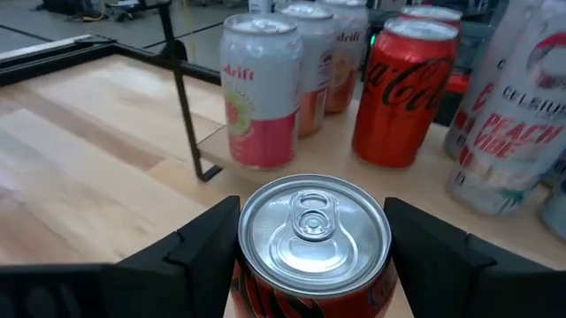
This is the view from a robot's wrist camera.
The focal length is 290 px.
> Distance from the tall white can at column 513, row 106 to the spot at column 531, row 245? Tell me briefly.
About 11.9 cm apart.
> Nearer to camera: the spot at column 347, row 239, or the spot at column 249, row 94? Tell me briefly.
the spot at column 347, row 239
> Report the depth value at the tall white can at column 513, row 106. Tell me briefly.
Close to 18.4 cm.
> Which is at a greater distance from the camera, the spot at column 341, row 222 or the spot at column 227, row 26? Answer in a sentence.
That's the spot at column 227, row 26.
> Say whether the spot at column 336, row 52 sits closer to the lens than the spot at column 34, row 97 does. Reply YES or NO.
YES.
